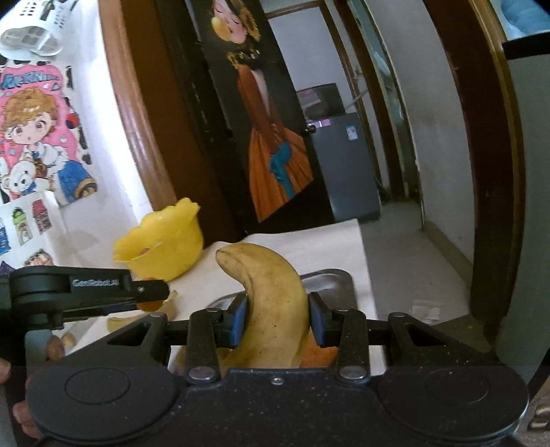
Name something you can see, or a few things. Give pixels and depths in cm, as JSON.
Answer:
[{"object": "spotted banana", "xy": [272, 309], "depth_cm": 12.0}]

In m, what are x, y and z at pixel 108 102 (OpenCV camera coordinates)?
(-0.434, -0.346, 0.486)

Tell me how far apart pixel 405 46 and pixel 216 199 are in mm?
1127

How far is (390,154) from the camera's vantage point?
2062mm

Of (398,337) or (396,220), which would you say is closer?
(398,337)

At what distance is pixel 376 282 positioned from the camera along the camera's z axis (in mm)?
1277

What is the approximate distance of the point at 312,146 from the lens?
1.431 metres

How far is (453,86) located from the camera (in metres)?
0.626

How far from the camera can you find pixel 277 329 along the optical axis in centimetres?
11.1

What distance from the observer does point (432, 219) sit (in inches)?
52.57

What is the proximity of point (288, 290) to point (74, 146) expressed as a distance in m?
0.598

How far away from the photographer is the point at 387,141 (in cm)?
201.8

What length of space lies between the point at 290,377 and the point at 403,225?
188.9 cm

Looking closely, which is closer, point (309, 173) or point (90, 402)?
point (90, 402)

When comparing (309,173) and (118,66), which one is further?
(309,173)

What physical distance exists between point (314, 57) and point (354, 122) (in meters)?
0.871

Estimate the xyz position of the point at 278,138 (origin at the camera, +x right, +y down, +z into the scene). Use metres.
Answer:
(0.003, -0.441, 1.095)

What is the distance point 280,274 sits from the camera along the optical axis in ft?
0.456
